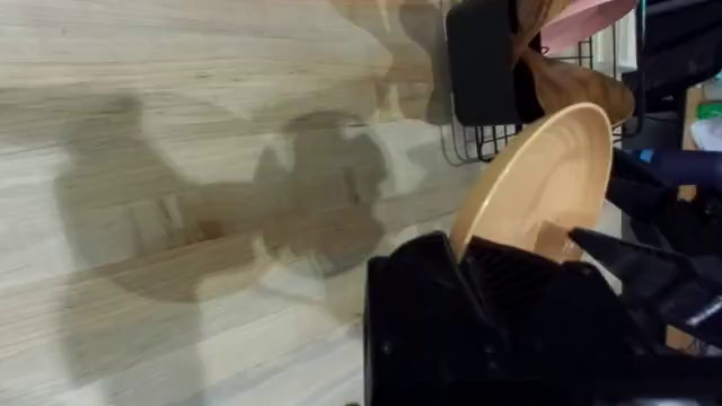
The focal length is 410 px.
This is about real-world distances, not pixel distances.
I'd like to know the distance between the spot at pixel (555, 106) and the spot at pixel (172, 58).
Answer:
354 millimeters
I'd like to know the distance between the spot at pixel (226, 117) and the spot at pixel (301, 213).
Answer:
123 millimeters
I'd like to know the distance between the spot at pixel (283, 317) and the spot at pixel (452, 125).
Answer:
344 millimeters
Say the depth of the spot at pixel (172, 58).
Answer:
353 millimeters
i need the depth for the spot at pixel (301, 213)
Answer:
439 millimeters
